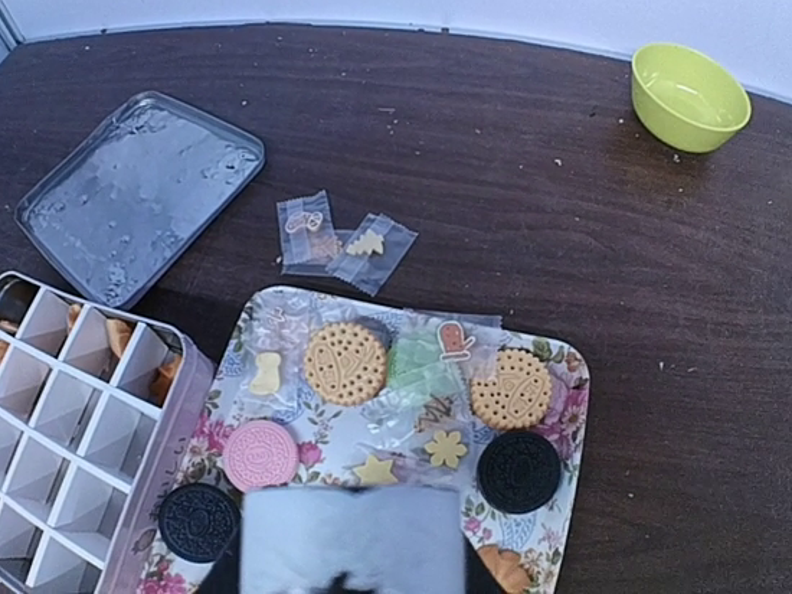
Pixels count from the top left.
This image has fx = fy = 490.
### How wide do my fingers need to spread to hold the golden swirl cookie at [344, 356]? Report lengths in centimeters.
4.6 cm

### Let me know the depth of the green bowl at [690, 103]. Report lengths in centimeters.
35.3 cm

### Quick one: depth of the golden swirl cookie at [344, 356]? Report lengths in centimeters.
27.0 cm

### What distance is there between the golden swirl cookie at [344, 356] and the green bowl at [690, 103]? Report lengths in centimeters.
37.8 cm

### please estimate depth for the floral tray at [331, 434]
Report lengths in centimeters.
26.2 cm

